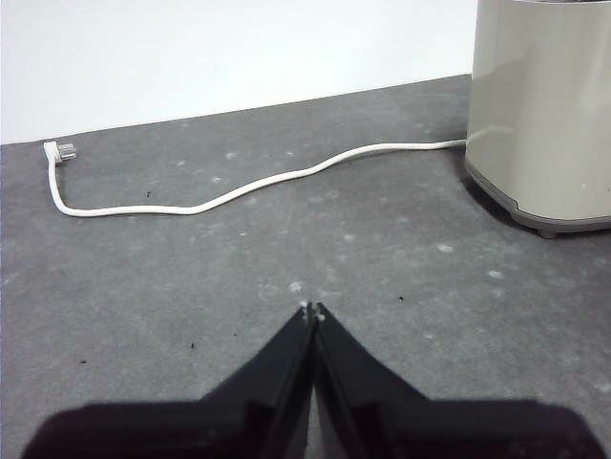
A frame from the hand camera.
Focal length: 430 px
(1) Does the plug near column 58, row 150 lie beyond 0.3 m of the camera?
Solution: yes
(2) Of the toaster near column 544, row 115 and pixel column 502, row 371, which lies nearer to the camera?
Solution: The nearer one is pixel column 502, row 371.
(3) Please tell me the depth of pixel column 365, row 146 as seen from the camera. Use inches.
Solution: 20 in or so.
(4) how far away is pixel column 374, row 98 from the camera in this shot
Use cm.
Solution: 72 cm.
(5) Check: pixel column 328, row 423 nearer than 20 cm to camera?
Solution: yes
